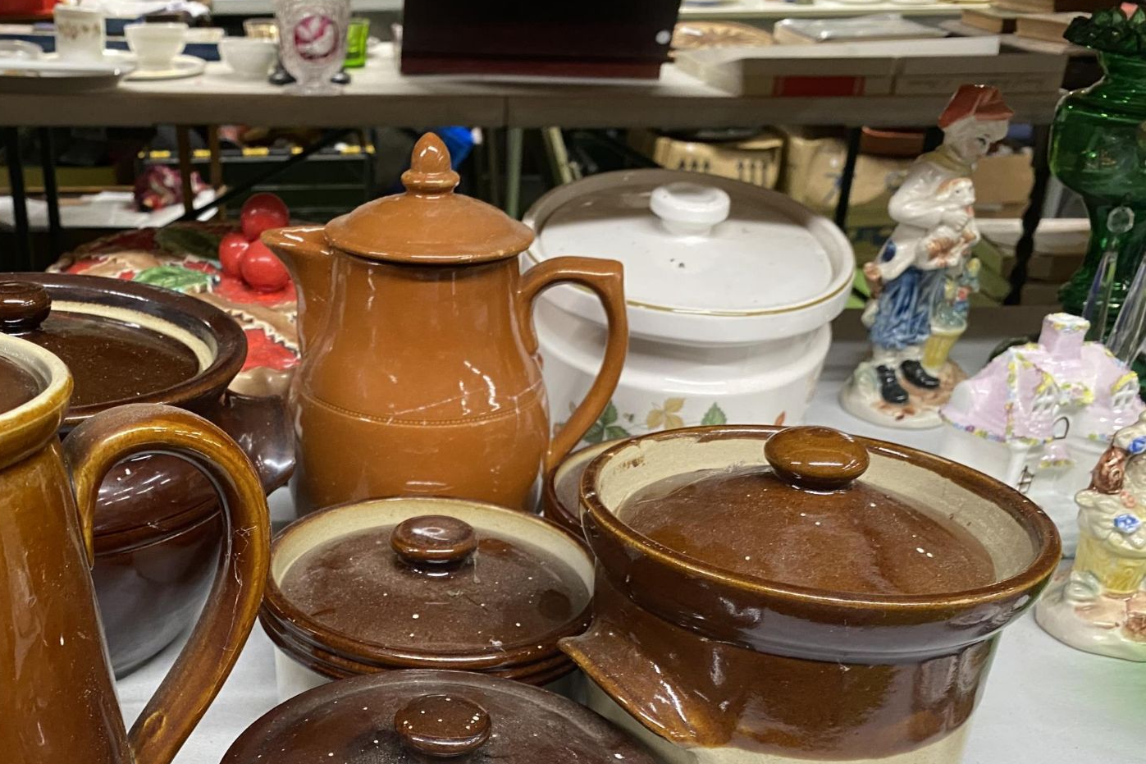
The ceramic boy figurine near (924,267) has a depth from the camera of 1174 millimeters.
The breadth of the white lidded tureen near (691,299) is about 184 millimeters.
From one end to the other, the ceramic boy figurine near (924,267) is roughly 228 millimeters.
The photo places the white lidded tureen near (691,299) at a depth of 1030 millimeters.
